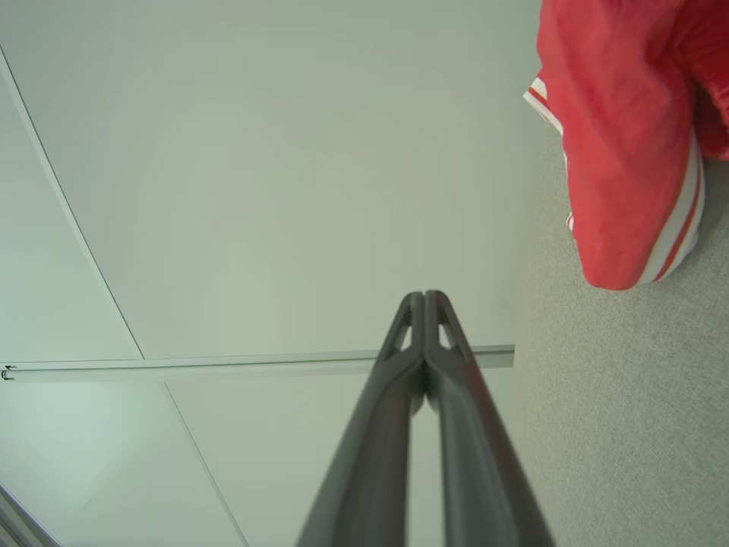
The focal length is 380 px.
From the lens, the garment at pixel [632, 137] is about 113mm away.
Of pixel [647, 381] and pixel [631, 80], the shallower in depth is pixel [631, 80].
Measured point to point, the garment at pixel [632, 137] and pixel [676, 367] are 114mm apart.
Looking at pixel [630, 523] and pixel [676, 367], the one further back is pixel [630, 523].
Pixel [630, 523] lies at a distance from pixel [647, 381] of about 94mm.
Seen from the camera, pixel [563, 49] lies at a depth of 118mm.
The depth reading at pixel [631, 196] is 126mm.
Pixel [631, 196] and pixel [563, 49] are 57mm apart.
